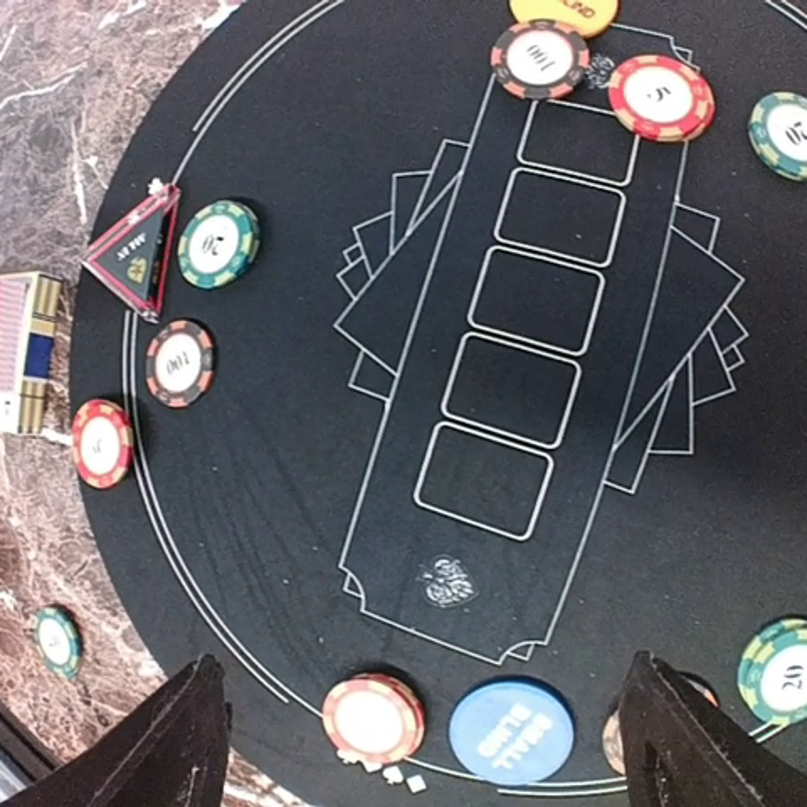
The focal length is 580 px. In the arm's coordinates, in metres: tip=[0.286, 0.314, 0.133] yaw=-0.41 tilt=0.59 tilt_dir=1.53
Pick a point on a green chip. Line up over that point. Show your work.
Green chip: at (796, 138)
Where the gripper would land: (500, 572)
Gap right in the image ~ 0.129 m
Gap up in the image ~ 0.165 m
Image right, in the arm's axes = (cos(yaw), sin(yaw)) = (cos(-0.41), sin(-0.41)) = (0.917, -0.399)
Image up, in the arm's axes = (-sin(yaw), cos(yaw)) = (0.399, 0.917)
Move = gap right * image right + gap up * image up = 0.129 * (0.917, -0.399) + 0.165 * (0.399, 0.917) = (0.184, 0.100) m
Goal = tip + move = (0.286, 0.314) + (0.184, 0.100) = (0.470, 0.414) m
Length of the move = sqrt(0.184**2 + 0.100**2) = 0.209 m
Lined up already (within 0.02 m)? 0.209 >= 0.02, so no
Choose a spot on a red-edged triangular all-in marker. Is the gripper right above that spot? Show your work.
Red-edged triangular all-in marker: at (126, 259)
Where the gripper would land: (500, 572)
Gap right in the image ~ -0.181 m
Gap up in the image ~ 0.140 m
Image right, in the arm's axes = (cos(yaw), sin(yaw)) = (cos(-0.41), sin(-0.41)) = (0.917, -0.399)
Image up, in the arm's axes = (-sin(yaw), cos(yaw)) = (0.399, 0.917)
Move = gap right * image right + gap up * image up = -0.181 * (0.917, -0.399) + 0.140 * (0.399, 0.917) = (-0.110, 0.201) m
Goal = tip + move = (0.286, 0.314) + (-0.110, 0.201) = (0.176, 0.515) m
Length of the move = sqrt((-0.110)**2 + 0.201**2) = 0.229 m
Lined up (within 0.02 m)? 0.229 >= 0.02, so no
